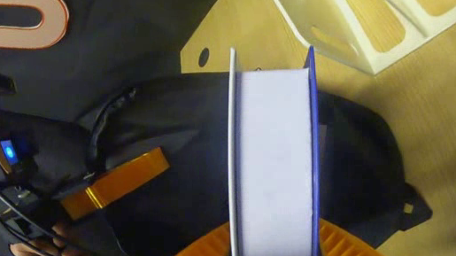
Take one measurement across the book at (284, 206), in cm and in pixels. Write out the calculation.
Real size ≈ 3.6 cm
Edges: (228, 206), (319, 206)
Apparent size = 319 - 228 = 91 px
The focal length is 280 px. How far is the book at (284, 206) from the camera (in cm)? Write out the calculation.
Depth = focal length * real size / apparent size = 280 * 3.6 / 91 = 11.1 cm
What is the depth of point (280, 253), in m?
0.10
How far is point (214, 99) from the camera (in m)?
0.28
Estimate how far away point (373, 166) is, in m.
0.28
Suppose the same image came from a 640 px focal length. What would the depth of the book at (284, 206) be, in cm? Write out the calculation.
Depth = focal length * real size / apparent size = 640 * 3.6 / 91 = 25.3 cm
